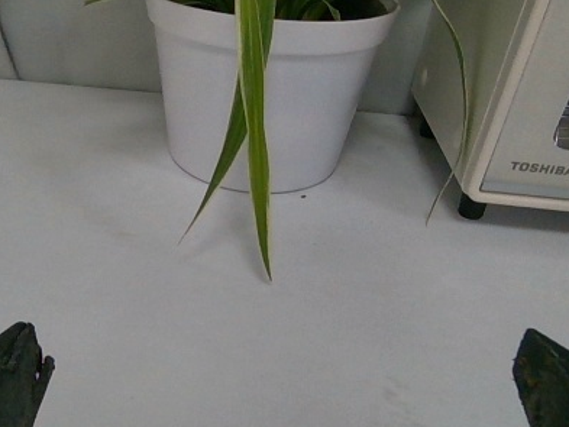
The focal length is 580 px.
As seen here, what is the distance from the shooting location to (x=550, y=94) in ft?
1.190

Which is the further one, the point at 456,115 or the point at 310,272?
the point at 456,115

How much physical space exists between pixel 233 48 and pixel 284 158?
0.091 meters

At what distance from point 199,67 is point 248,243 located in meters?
0.118

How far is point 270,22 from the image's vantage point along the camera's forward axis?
30.3 cm

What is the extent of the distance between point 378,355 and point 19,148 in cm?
32.7

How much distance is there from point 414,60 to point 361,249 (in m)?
0.236

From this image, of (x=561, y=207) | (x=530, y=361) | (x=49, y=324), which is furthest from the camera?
(x=561, y=207)

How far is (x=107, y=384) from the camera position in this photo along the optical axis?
0.851 feet

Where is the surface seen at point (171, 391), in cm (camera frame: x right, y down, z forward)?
(-5.3, 8.3, 26.2)

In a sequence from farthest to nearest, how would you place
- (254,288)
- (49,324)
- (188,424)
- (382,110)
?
(382,110) > (254,288) > (49,324) > (188,424)

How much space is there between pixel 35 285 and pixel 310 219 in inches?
7.46

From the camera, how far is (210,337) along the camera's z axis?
296 millimetres

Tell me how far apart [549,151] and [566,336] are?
0.117 metres

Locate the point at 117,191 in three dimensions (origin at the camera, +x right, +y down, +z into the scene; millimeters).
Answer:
(-121, -16, 411)

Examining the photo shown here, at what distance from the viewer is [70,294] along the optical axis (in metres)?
0.309

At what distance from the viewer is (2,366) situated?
0.255ft

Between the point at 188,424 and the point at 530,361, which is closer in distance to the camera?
the point at 530,361

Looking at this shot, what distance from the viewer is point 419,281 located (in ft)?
1.194

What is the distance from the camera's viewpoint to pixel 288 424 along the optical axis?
10.08 inches

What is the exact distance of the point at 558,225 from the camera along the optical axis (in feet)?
1.465

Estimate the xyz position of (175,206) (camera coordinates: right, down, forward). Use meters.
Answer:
(-0.077, -0.005, 0.403)

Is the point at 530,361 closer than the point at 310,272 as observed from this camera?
Yes
